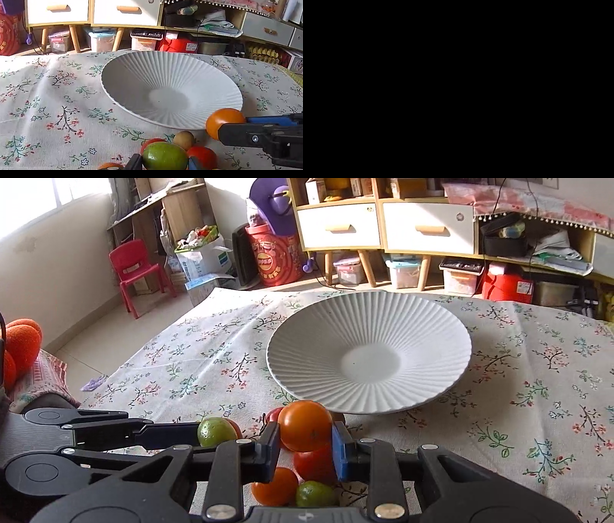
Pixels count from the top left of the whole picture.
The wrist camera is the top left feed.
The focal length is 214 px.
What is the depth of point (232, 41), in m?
1.270
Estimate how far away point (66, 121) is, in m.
0.254
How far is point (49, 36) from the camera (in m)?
1.043
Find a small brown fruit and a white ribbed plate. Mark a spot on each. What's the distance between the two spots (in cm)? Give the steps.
Small brown fruit: pixel (184, 140), depth ≈ 23.9 cm
White ribbed plate: pixel (171, 87), depth ≈ 35.0 cm
Gap across the image ≈ 7.3 cm
Depth gap = 35.0 - 23.9 = 11.1 cm
Total distance = sqrt(gap across the image^2 + depth gap^2) = sqrt(7.3^2 + 11.1^2) = 13.3 cm
